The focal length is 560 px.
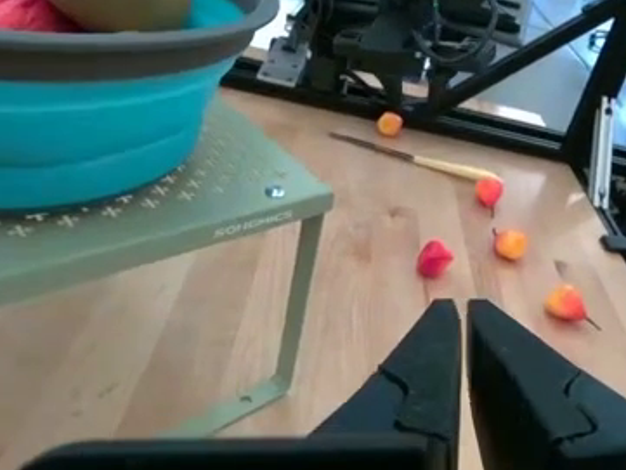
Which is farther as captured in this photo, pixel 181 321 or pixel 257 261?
pixel 257 261

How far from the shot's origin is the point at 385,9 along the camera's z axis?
0.58 metres

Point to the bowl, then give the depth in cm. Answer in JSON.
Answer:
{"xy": [21, 59], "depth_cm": 16.4}

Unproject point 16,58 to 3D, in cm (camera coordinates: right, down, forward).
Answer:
(-7.8, -4.8, 16.3)

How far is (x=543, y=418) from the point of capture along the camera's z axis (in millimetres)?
60

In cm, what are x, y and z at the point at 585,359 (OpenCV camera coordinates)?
(22.4, 10.4, 43.7)

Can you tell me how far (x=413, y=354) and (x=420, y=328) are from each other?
1.1 cm

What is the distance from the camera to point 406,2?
56.3 cm

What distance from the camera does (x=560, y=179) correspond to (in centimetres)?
71.3

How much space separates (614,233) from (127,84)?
1.976ft

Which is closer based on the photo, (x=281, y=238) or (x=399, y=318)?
(x=399, y=318)

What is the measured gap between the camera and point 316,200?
11.18 inches

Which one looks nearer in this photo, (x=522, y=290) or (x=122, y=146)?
(x=122, y=146)

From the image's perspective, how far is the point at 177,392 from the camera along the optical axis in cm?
36.6

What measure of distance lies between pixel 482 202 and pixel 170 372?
15.53 inches

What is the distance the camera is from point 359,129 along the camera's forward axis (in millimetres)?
727

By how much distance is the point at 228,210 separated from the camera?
259 millimetres

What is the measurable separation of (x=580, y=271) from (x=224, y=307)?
0.35m
